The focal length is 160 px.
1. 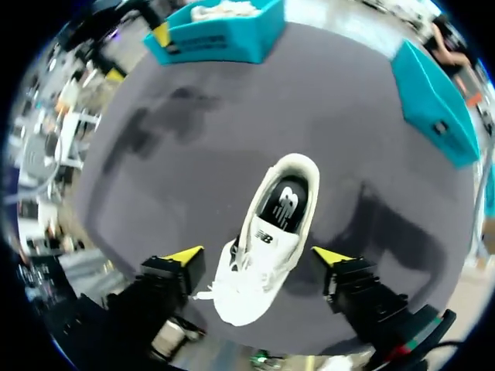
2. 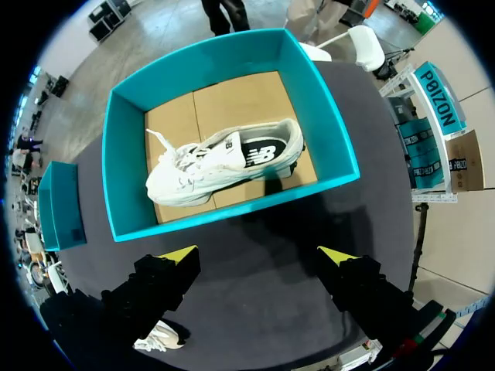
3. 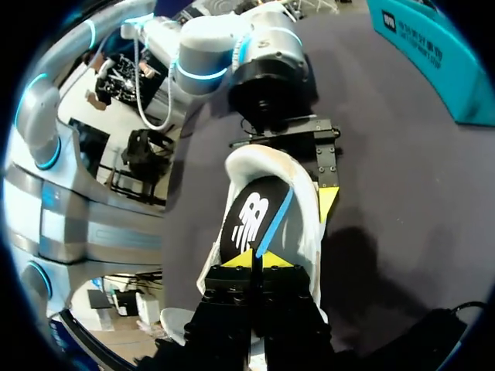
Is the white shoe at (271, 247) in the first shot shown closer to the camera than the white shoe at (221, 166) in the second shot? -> yes
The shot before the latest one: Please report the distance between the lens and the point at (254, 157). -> approximately 27.1 cm
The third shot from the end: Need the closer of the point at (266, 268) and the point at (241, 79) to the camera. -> the point at (266, 268)
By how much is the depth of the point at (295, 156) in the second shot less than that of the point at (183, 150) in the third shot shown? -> 15.9 cm
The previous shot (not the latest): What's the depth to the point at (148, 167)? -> approximately 31.3 cm
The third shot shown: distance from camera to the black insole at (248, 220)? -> approximately 11.8 cm
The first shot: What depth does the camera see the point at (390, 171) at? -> approximately 26.1 cm
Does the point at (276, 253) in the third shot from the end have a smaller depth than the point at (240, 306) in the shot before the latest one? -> yes
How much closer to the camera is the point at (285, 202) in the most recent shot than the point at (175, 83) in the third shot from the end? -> 22.3 cm
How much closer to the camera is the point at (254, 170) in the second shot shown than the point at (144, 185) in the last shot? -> 195.1 cm
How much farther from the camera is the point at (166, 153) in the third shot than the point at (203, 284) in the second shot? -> 175.9 cm
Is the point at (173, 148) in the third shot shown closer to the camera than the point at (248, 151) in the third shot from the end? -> no
